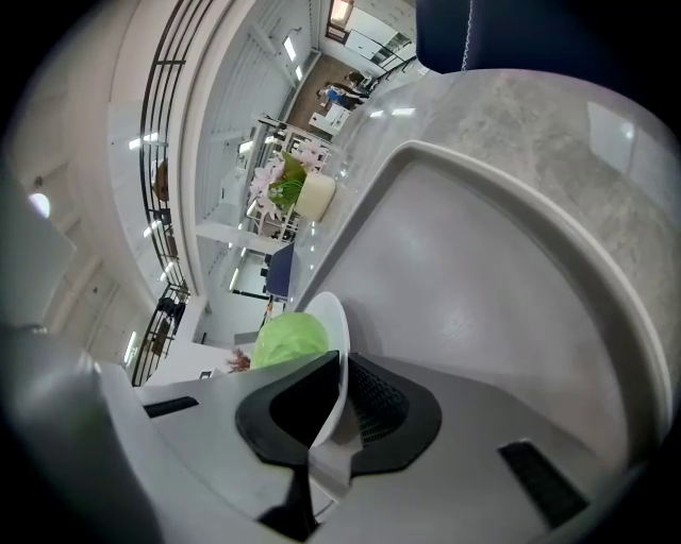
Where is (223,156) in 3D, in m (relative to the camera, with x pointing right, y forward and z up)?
(-2.522, 2.496, 2.546)

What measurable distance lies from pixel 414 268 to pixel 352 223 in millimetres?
101

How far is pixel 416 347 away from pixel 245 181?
2.991 meters

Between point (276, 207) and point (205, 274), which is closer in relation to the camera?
point (276, 207)

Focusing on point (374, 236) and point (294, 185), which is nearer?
point (374, 236)

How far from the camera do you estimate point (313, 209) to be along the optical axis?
1.324 feet

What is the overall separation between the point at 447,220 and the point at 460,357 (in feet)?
0.303

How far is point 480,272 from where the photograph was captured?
7.8 cm

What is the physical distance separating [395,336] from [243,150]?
479.2 centimetres

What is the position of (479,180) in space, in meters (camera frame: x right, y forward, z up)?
(0.079, 0.068, 0.055)

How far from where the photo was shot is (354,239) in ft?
0.666

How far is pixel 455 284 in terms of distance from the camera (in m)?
0.091

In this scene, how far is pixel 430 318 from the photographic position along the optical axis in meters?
0.102

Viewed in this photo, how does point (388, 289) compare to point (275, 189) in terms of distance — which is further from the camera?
point (275, 189)

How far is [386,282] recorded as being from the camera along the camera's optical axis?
146mm

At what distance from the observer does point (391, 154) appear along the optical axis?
0.133m

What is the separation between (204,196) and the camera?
2391 mm
